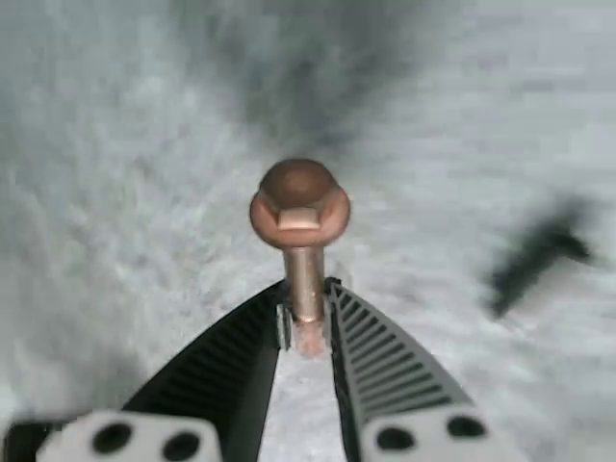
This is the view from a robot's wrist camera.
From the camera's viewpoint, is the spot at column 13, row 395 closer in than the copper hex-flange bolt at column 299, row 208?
no
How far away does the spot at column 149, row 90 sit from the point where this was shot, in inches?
about 5.0 in
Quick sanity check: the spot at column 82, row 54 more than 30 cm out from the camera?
no
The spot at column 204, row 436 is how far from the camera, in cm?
about 7.1 cm
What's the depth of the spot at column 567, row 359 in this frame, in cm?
about 16.2 cm
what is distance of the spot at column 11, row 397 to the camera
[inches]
about 9.7 in
